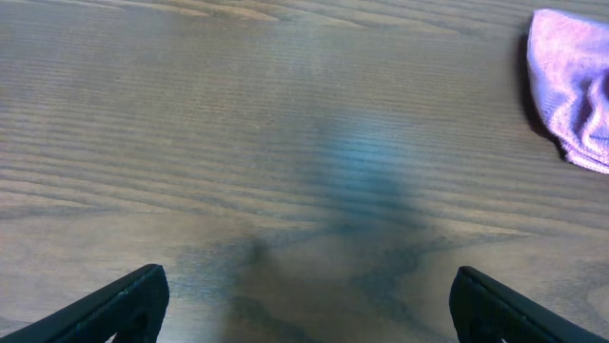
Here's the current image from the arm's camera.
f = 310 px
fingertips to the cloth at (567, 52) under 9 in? no
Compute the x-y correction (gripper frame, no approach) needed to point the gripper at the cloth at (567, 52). 8.5 in right; 1.9 in up
